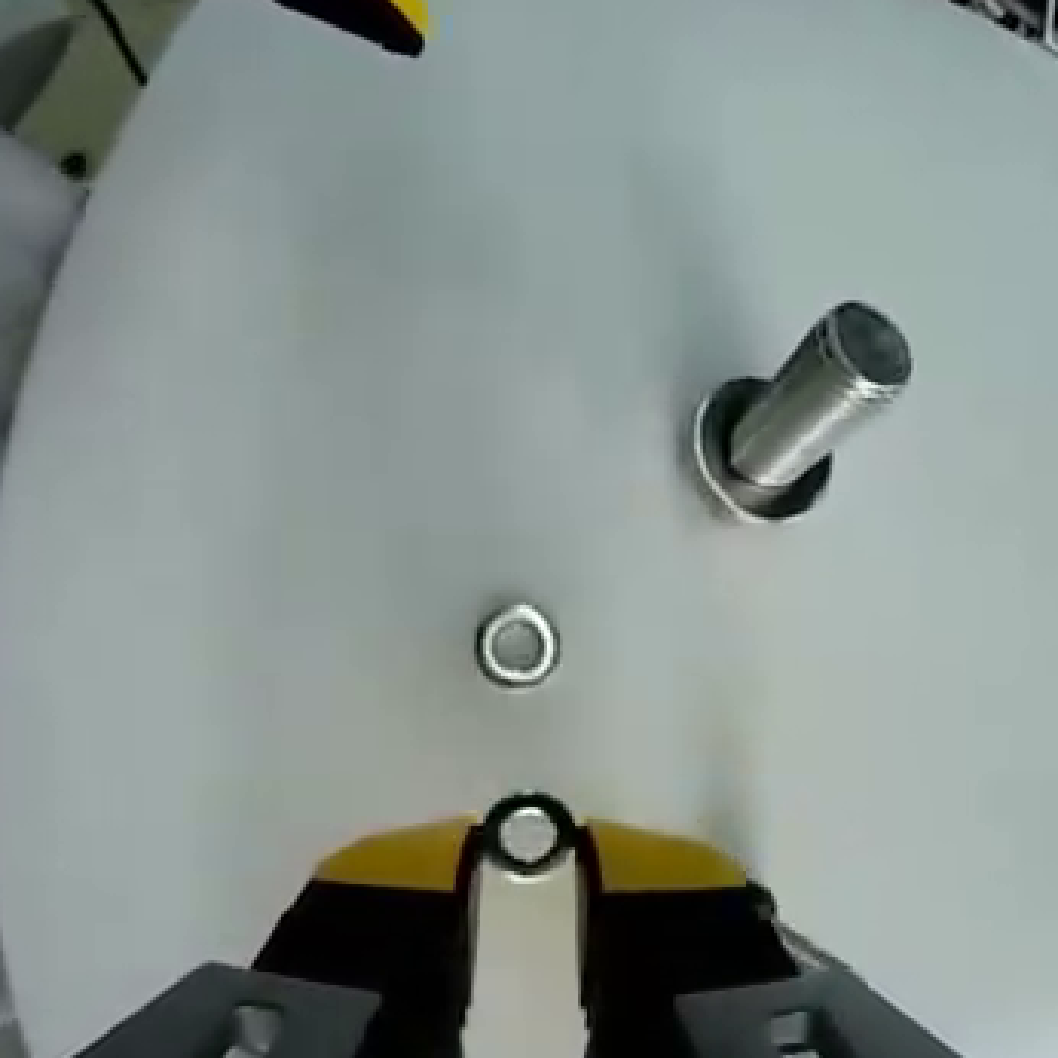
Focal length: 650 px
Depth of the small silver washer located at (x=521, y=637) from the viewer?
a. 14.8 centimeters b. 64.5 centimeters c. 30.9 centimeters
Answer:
a
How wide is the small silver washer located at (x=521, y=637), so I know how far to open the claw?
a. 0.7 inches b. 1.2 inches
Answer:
a
